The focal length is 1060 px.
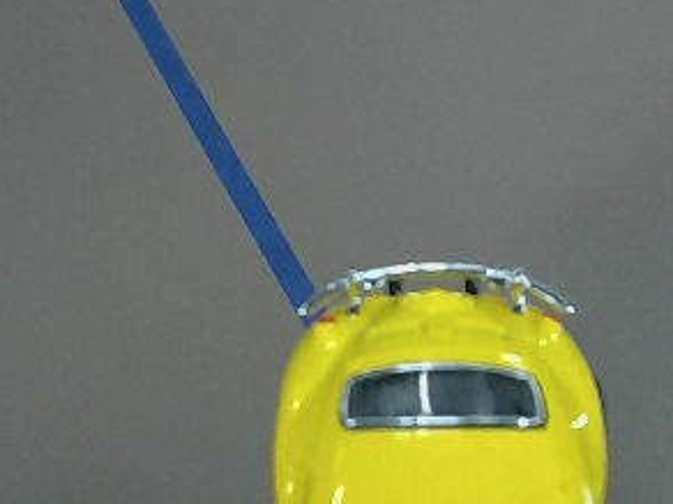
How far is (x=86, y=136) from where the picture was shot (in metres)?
0.404

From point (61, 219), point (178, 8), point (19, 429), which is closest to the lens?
point (19, 429)

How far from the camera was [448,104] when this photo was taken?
40.2cm

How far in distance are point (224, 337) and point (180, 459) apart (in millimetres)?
45

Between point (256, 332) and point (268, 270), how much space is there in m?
0.023

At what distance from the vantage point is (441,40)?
41.1 cm

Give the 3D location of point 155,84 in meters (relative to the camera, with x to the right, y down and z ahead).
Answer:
(-0.069, -0.064, 0.410)

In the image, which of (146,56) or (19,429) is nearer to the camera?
(19,429)

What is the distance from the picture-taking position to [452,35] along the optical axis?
0.411 meters

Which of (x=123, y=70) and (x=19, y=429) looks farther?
(x=123, y=70)

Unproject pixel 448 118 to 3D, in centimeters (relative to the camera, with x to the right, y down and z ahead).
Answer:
(4.2, -5.0, 39.9)

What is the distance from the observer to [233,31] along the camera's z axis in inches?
16.38

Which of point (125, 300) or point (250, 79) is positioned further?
point (250, 79)

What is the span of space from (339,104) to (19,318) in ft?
0.464

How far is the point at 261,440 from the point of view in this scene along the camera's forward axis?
36.3 cm

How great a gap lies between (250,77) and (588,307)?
15.3 cm

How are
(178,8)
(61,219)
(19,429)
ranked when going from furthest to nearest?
(178,8) → (61,219) → (19,429)

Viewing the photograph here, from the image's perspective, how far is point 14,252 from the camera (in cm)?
39.0

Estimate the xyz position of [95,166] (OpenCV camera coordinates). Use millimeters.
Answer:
(-90, -32, 399)

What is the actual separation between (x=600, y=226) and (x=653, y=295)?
3.1 cm

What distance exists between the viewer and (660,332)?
0.368 meters

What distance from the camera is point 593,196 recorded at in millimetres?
387

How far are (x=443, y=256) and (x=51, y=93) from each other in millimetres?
162
